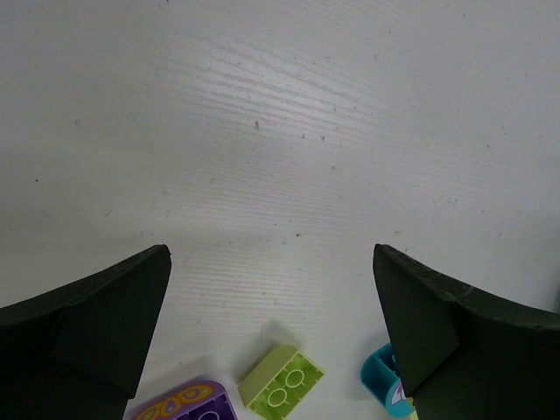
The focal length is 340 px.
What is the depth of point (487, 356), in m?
0.07
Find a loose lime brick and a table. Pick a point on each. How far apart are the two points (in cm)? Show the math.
Loose lime brick: at (282, 379), depth ≈ 21.8 cm
Table: at (289, 115), depth ≈ 20.1 cm
Gap across the image ≈ 16.4 cm
Depth gap = 21.8 - 20.1 = 1.7 cm
Total distance = sqrt(gap across the image^2 + depth gap^2) = sqrt(16.4^2 + 1.7^2) = 16.5 cm
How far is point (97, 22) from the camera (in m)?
0.16
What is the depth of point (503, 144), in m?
0.27
